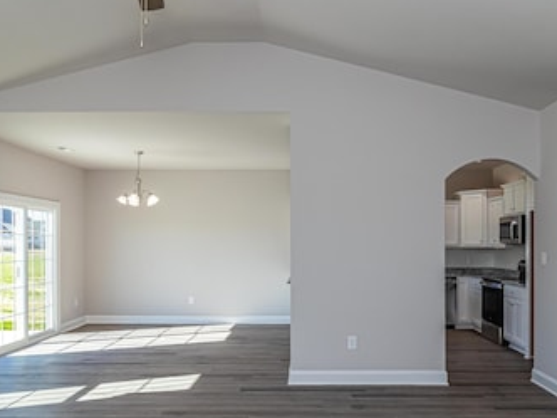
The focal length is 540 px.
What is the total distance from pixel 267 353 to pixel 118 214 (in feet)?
13.7

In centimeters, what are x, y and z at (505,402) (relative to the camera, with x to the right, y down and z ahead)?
(197, 167, 447)

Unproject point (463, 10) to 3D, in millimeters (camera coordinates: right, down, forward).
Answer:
(1270, -1339, 3782)

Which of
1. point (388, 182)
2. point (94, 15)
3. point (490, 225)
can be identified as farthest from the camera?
point (490, 225)

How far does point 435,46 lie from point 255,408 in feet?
10.8

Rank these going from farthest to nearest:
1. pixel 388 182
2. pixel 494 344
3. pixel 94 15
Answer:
pixel 494 344, pixel 388 182, pixel 94 15

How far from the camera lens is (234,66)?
5.26 m

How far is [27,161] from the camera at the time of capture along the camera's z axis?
24.1ft

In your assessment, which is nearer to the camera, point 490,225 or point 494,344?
point 494,344

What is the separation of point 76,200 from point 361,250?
222 inches

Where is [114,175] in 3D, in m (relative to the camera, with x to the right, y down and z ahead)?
(-2.79, -0.55, 9.33)

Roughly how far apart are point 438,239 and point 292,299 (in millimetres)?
1527

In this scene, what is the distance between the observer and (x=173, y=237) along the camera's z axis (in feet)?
30.4

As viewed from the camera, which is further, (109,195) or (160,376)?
(109,195)

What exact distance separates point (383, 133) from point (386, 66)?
61 cm

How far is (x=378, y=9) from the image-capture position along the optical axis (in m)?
4.05

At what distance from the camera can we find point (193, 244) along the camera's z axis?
30.4 feet

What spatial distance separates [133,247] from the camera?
9270 millimetres

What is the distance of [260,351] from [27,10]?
443 centimetres

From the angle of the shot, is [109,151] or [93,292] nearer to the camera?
[109,151]

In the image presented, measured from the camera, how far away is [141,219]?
9.31 metres

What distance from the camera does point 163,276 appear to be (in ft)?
30.3

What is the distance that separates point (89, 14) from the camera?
14.0ft
